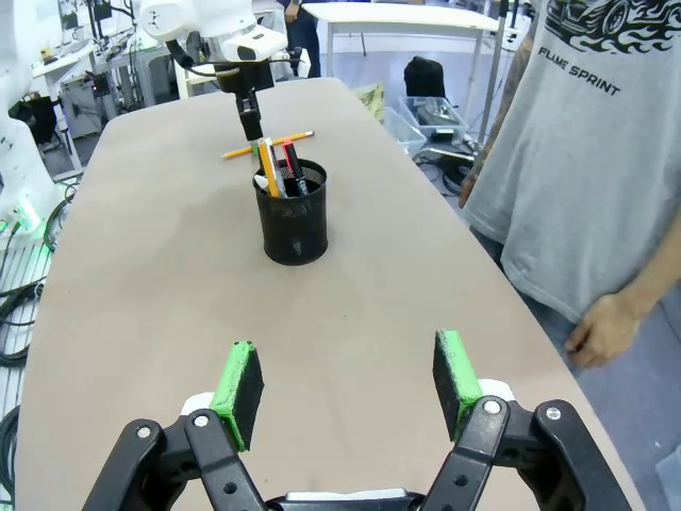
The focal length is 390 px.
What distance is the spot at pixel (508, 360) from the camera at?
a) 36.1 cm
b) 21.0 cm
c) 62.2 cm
a) 36.1 cm
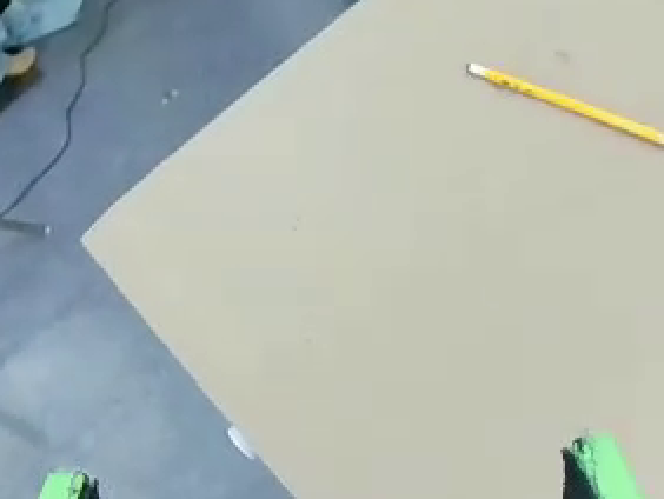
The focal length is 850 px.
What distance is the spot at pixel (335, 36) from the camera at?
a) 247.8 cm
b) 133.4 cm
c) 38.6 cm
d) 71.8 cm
d) 71.8 cm
